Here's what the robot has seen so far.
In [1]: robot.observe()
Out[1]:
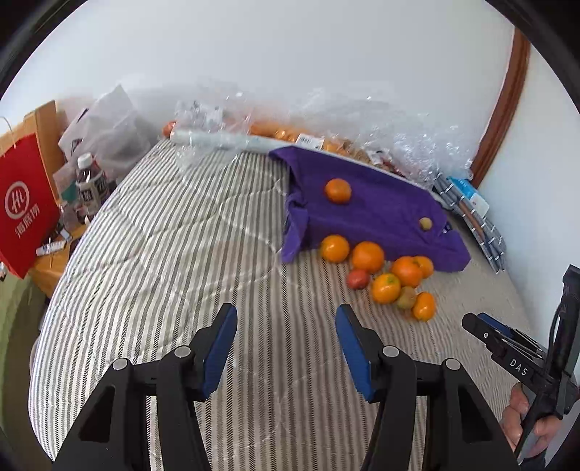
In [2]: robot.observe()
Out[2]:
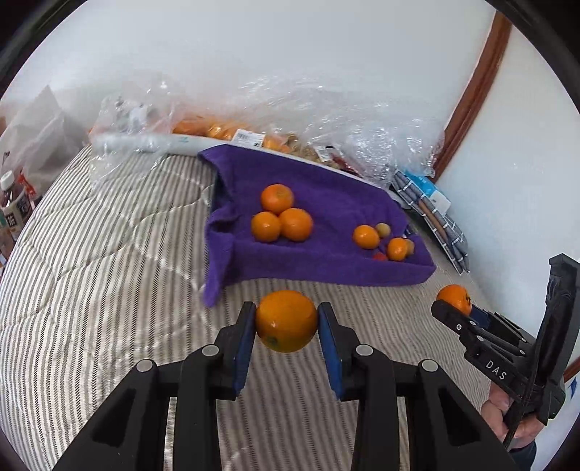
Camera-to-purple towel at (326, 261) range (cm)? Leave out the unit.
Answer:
21.8
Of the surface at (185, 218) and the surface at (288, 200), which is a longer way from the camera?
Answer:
surface at (288, 200)
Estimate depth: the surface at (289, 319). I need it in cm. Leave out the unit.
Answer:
10.2
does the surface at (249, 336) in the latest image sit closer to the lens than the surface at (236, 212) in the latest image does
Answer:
Yes.
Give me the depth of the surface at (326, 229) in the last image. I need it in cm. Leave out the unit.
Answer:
29.5
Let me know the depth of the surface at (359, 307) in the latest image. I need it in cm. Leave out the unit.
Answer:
23.6
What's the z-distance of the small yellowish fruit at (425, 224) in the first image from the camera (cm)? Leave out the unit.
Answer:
34.6
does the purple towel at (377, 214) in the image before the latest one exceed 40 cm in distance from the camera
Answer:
No.
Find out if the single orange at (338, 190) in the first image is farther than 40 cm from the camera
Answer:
No.
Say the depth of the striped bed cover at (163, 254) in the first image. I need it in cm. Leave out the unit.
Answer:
21.0
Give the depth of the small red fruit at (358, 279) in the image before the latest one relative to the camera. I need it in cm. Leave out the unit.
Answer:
22.7
